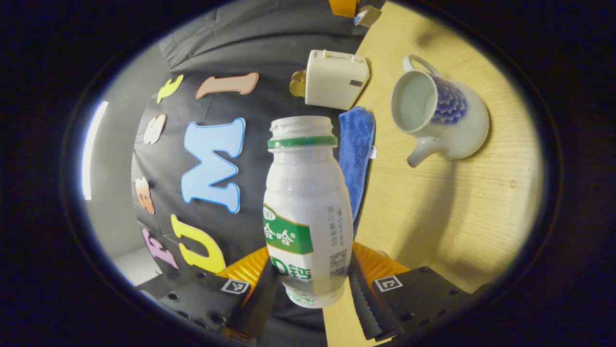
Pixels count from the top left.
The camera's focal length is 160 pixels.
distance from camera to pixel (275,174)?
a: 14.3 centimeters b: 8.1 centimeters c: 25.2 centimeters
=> b
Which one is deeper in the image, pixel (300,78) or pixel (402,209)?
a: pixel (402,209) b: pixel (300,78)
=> b
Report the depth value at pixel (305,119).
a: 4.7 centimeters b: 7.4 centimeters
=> b
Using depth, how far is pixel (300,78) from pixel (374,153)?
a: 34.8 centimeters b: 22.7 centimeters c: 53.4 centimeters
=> a
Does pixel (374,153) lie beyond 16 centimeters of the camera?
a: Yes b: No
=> a
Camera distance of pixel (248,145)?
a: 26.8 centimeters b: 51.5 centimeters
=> b
